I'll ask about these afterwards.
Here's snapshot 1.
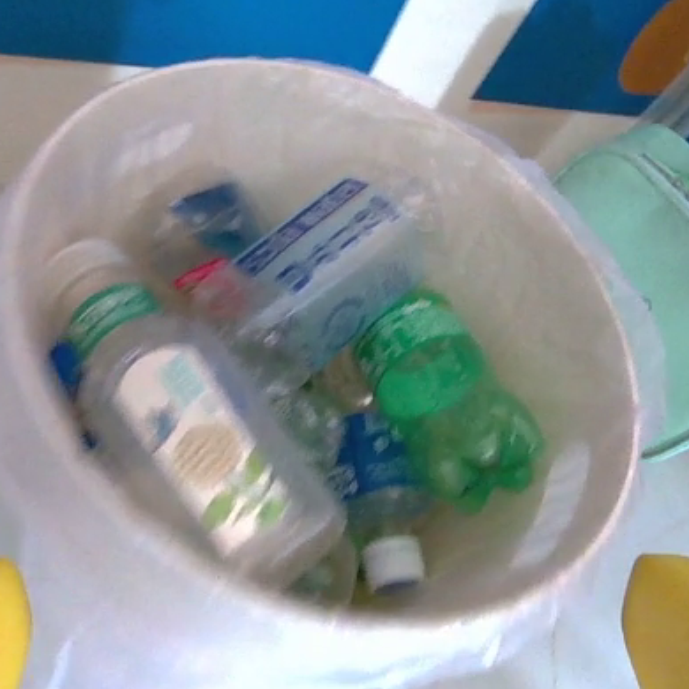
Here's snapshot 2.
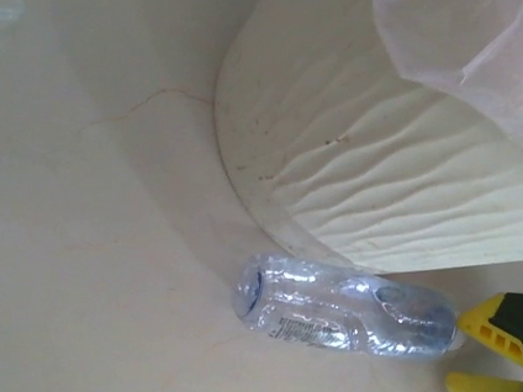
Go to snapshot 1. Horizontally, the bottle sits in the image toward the left.
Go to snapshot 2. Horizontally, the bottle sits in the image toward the right.
